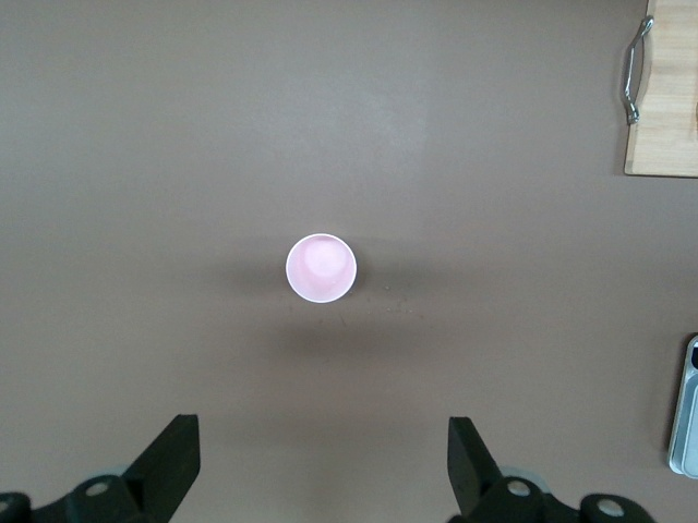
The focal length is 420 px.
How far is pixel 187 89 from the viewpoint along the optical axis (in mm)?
500

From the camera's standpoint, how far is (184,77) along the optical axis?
0.498 metres

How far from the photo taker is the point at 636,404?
0.579m

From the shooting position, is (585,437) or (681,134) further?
(585,437)

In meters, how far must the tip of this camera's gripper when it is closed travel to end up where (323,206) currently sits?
0.390

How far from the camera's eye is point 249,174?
0.520 metres

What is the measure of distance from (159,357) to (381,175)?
0.378 m

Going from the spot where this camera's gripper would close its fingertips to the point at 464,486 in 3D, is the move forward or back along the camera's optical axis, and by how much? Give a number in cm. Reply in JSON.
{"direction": "back", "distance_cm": 3.4}

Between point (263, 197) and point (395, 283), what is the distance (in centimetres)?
19.9

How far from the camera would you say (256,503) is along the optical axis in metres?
0.607

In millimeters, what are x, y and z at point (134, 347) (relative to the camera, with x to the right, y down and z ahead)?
(-291, 108, 561)

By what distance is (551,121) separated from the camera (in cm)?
51.0

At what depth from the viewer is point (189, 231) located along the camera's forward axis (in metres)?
0.533

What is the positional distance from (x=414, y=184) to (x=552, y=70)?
0.688 ft

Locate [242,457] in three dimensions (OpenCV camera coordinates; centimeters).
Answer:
(-15.5, 26.9, 59.2)

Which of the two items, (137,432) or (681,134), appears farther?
(137,432)

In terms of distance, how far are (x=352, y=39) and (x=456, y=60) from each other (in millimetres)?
124

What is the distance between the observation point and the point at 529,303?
55.2cm

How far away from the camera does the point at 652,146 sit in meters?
0.506

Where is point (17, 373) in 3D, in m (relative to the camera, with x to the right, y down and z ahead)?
(-0.453, 0.145, 0.567)

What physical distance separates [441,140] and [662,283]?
34.8 centimetres

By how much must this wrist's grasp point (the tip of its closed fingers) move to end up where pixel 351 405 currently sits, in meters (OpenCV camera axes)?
(0.009, 0.129, 0.414)

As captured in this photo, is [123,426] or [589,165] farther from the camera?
[123,426]

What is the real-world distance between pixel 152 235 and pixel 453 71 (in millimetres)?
421

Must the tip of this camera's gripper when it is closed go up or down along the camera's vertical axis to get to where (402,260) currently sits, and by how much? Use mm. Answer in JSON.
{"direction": "up", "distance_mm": 69}
